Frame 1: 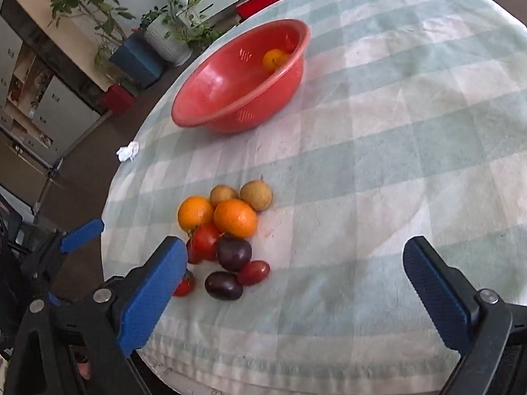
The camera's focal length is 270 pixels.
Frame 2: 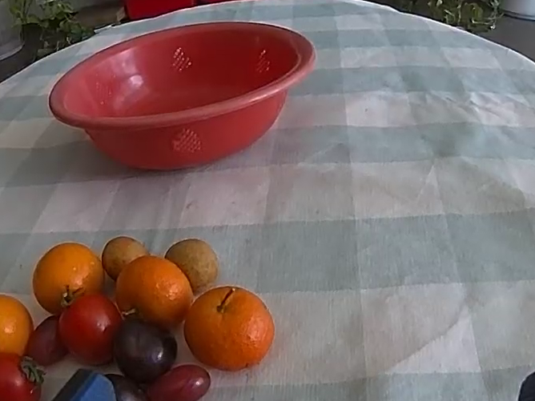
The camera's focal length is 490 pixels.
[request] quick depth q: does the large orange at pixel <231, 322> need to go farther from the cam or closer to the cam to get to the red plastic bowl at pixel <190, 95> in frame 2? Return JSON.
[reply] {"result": "farther"}
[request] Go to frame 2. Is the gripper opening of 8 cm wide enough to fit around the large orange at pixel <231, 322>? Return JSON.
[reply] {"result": true}
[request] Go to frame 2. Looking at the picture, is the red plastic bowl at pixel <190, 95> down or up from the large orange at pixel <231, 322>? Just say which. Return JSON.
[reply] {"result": "up"}
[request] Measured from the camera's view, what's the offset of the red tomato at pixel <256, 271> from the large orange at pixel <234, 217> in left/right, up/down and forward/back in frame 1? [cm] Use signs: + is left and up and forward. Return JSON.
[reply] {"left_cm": -2.0, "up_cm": -3.8, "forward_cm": -2.0}
